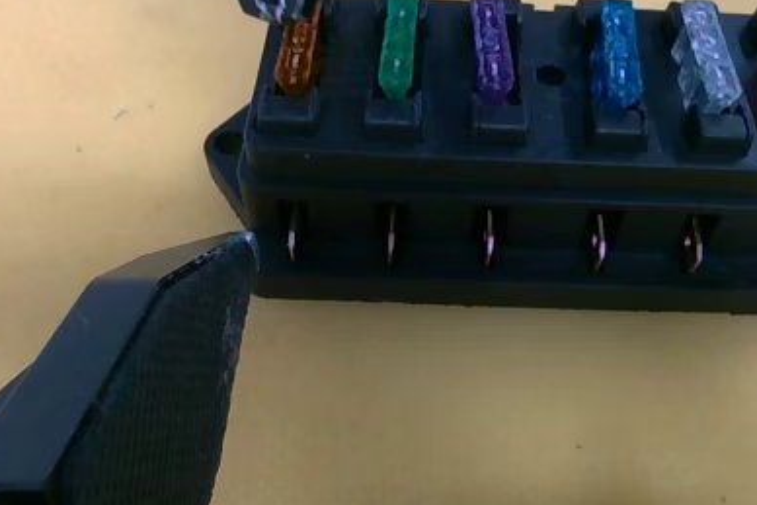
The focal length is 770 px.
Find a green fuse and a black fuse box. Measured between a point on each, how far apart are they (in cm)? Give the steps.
Green fuse: at (395, 77), depth ~ 11.4 cm
Black fuse box: at (430, 197), depth ~ 11.8 cm
Offset across the image ~ 1.9 cm
Depth offset = 11.8 - 11.4 = 0.4 cm
Straight-line distance = sqrt(offset across the image**2 + depth offset**2) = sqrt(1.9**2 + 0.4**2) = 1.9 cm
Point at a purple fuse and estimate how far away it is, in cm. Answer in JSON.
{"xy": [494, 57], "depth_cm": 11.7}
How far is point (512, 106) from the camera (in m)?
0.116
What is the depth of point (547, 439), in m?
0.115
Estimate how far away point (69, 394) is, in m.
0.062
